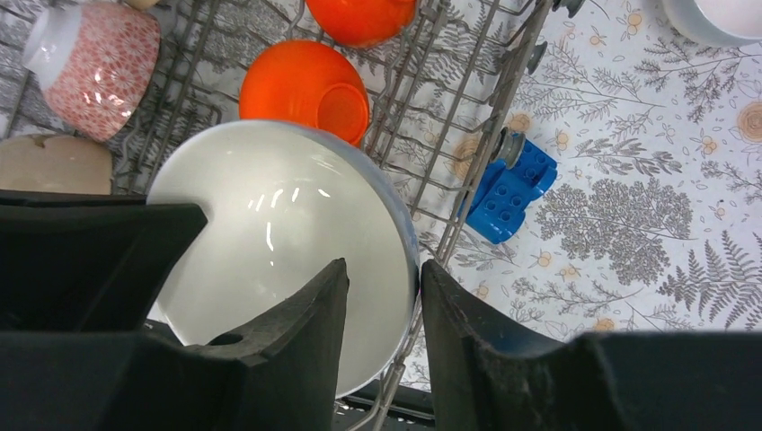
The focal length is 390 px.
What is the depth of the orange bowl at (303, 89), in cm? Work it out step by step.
Physical size ≈ 9.1 cm
Edges: (247, 72), (367, 102)
Apparent size = √((367 - 247)² + (102 - 72)²) = 124 px
Depth = focal length · physical size / apparent size = 390 · 9.1 / 124 = 28.6 cm
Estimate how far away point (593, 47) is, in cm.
36.8
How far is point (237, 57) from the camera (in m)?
0.366
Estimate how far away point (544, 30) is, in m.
0.367
